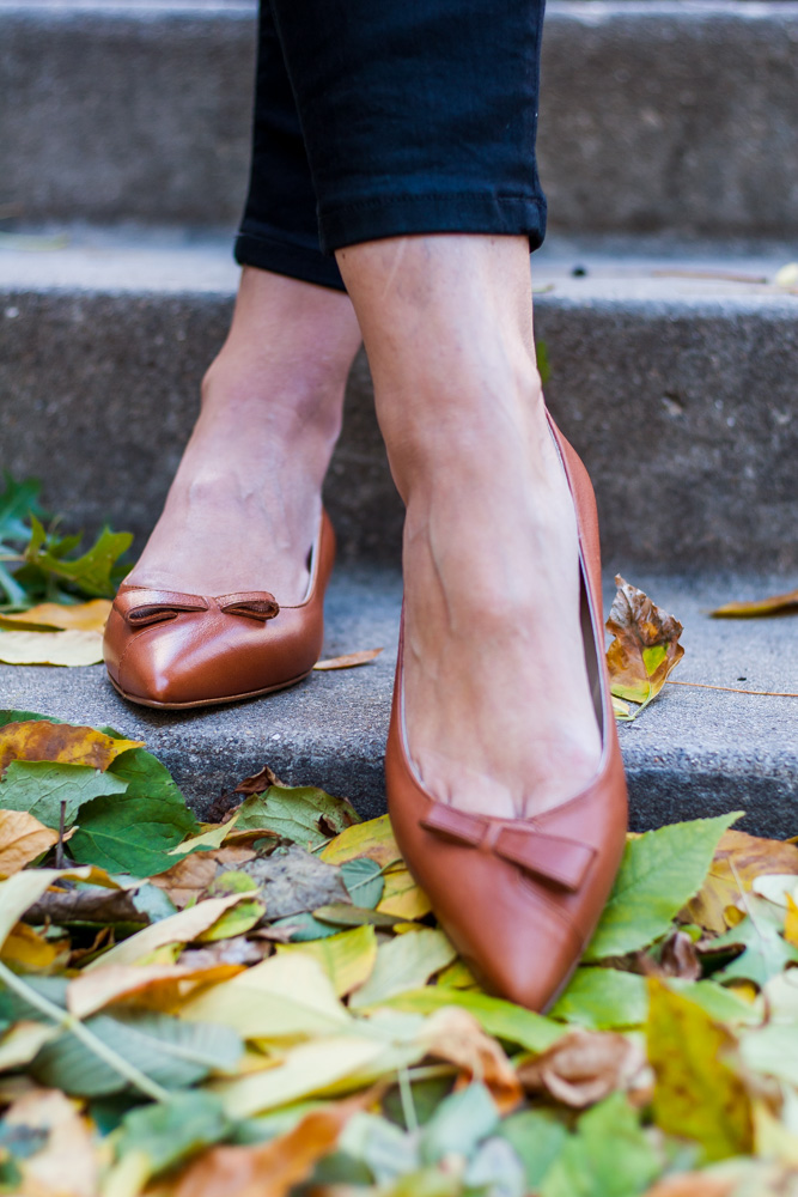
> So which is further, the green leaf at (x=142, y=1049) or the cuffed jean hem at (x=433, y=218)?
I think the cuffed jean hem.
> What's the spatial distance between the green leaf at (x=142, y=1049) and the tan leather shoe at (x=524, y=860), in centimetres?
Roughly 14.3 cm in a straight line.
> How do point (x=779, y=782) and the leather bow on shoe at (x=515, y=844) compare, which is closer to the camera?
The nearer one is the leather bow on shoe at (x=515, y=844).
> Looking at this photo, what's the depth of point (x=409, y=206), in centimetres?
Approximately 51.0 cm.
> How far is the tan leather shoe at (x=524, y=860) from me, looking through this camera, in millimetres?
About 455 mm from the camera.
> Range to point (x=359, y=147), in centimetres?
Estimated at 50.8 cm.
